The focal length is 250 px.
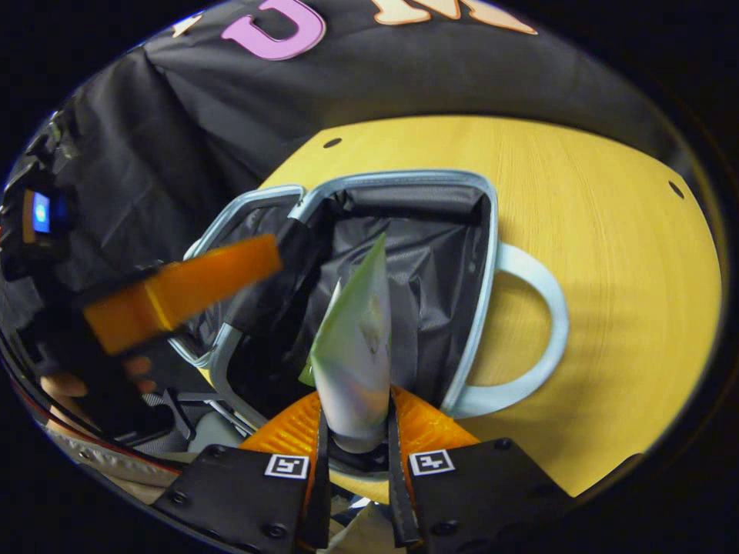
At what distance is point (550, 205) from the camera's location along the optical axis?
267 millimetres

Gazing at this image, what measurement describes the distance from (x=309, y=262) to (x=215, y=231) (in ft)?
0.74

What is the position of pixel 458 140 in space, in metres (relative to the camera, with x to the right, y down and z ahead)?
(0.181, -0.308, 0.400)

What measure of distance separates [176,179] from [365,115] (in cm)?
62.0

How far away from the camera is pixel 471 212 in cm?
24.8

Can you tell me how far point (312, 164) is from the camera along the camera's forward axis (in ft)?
1.75

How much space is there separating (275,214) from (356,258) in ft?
0.49

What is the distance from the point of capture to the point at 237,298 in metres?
0.24

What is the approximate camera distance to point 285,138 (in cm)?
66.2

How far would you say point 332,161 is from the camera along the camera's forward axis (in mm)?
502

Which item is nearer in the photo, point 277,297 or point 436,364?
point 436,364

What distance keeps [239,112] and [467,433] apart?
93.2 centimetres

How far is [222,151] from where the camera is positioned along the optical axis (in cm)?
63.9

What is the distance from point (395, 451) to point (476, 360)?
0.18 metres

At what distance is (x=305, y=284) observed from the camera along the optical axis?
0.30 metres

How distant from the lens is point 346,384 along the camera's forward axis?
0.08 meters

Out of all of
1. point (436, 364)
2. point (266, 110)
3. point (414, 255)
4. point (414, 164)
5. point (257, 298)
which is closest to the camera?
point (436, 364)

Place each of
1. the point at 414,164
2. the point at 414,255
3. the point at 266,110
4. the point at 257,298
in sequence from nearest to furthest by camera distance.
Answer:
the point at 257,298
the point at 414,255
the point at 414,164
the point at 266,110

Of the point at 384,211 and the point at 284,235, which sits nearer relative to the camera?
the point at 284,235

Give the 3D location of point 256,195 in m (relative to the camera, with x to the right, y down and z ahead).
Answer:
(-0.194, -0.162, 0.377)

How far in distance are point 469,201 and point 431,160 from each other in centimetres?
21.0

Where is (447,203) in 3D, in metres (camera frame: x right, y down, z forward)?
(0.088, -0.093, 0.256)

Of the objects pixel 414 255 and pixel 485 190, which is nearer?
pixel 485 190
